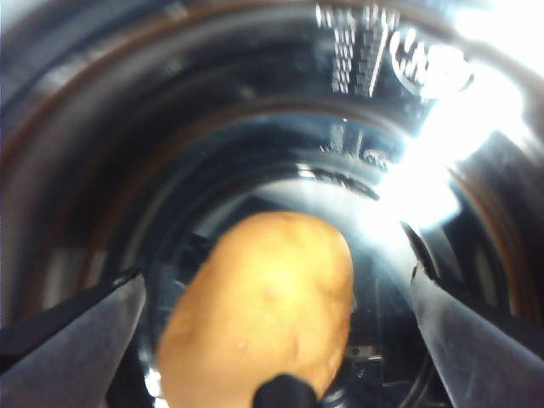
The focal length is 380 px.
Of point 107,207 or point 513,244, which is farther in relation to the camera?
point 107,207

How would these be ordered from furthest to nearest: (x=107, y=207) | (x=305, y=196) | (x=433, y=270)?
(x=305, y=196), (x=433, y=270), (x=107, y=207)

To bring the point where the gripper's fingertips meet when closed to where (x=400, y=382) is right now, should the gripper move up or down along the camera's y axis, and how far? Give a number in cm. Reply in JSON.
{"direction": "down", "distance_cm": 5.8}

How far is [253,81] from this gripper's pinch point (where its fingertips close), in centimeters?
7.6

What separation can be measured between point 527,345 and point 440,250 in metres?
0.101

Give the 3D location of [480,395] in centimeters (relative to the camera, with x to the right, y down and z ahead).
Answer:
(5.0, 4.8, 9.6)

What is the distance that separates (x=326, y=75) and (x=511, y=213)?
0.084 metres

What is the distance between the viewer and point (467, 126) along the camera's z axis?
137 mm

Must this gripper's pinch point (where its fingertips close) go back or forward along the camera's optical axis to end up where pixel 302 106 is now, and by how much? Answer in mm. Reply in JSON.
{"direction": "forward", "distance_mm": 34}

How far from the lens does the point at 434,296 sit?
0.378ft

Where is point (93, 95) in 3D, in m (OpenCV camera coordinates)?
(-0.062, -0.036, 0.129)

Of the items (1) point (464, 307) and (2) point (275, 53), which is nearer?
(1) point (464, 307)

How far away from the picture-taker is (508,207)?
0.140 meters

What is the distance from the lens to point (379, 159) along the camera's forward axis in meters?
0.185

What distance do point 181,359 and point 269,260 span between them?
0.038 m

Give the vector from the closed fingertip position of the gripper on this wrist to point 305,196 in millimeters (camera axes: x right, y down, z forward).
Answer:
(15, -29, 82)

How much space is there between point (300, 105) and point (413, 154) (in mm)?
54

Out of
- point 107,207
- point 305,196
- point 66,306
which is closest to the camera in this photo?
point 66,306

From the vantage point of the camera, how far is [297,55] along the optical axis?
0.449ft

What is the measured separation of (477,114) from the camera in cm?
13.0

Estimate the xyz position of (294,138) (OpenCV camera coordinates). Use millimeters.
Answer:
(8, -31, 188)

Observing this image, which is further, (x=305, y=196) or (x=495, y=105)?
(x=305, y=196)

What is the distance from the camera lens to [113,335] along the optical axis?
0.356 feet

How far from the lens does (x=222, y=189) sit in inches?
8.05

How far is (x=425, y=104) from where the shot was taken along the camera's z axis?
141 millimetres

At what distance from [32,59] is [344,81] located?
104 millimetres

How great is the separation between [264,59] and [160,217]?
0.093m
